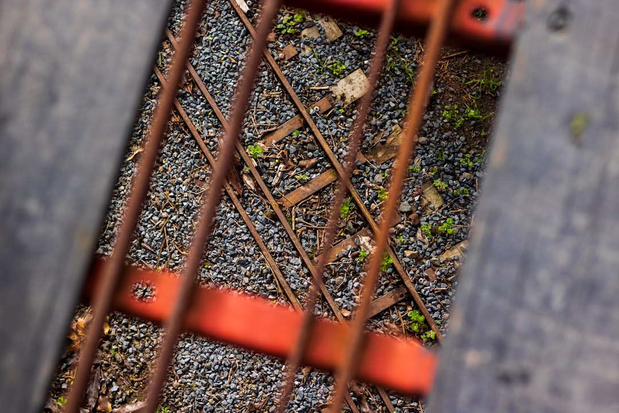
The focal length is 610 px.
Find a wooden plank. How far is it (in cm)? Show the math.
Position in the image: (295, 123)
Edge pixels: (264, 143), (329, 101)
Size in pixels = √((329 − 264)² + (143 − 101)²) = 77 px
Physical size ≈ 14.0 cm
Depth = focal length × physical size / size in pixels = 610 × 14.0 / 77 = 110.9 cm
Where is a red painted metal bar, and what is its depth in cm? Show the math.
Position in the image: (273, 329)
Edge pixels: (90, 277), (432, 374)
Size in pixels = √((432 − 90)² + (374 − 277)²) = 355 px
Physical size ≈ 29.6 cm
Depth = focal length × physical size / size in pixels = 610 × 29.6 / 355 = 50.9 cm
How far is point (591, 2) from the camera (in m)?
0.466
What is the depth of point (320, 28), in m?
1.109
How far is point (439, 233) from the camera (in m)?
1.044
